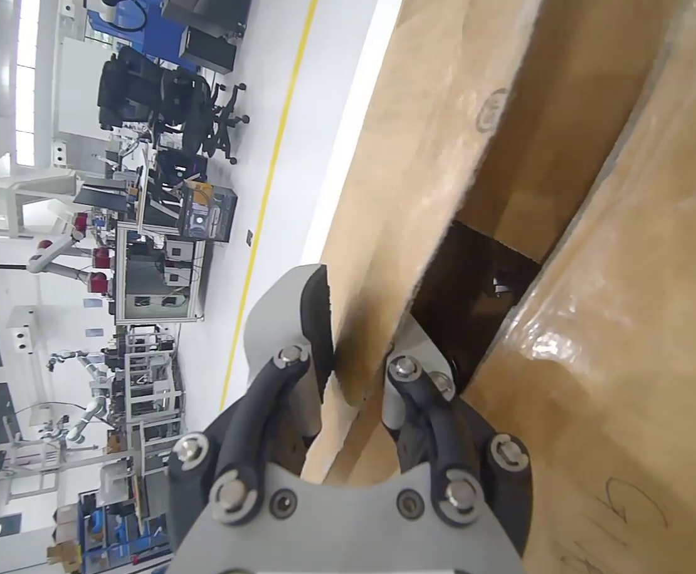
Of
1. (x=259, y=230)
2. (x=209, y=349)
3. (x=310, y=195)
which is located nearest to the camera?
(x=310, y=195)

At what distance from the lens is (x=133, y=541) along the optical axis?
14.384 feet

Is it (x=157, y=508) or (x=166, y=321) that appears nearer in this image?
(x=166, y=321)

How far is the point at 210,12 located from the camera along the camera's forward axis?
260.5cm

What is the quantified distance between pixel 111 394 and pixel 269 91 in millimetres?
4654

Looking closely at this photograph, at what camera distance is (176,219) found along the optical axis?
2900mm

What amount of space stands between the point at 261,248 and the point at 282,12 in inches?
69.06

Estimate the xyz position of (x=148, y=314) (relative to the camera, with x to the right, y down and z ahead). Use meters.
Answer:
(-2.259, 0.308, 3.345)

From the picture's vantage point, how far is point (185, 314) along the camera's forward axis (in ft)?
11.532

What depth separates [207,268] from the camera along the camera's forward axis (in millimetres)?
3501

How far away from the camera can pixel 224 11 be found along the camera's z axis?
265.3 centimetres

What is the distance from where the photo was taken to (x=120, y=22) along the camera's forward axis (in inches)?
108.43

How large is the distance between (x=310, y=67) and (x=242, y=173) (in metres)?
1.143

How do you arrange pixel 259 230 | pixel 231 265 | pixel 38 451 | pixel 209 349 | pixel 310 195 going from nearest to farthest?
pixel 310 195 → pixel 259 230 → pixel 231 265 → pixel 209 349 → pixel 38 451

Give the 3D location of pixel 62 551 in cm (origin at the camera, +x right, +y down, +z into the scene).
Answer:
(-441.4, 405.9, 400.1)

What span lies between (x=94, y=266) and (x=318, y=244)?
167.19 inches

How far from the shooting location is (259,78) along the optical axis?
7.955ft

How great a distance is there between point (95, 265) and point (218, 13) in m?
3.039

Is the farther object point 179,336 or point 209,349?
point 179,336

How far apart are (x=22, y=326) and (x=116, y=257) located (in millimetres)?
4343

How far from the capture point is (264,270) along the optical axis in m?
2.223

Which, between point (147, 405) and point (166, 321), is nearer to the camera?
point (166, 321)

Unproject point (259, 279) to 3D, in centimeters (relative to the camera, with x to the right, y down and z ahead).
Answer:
(-67.7, -6.0, 229.3)
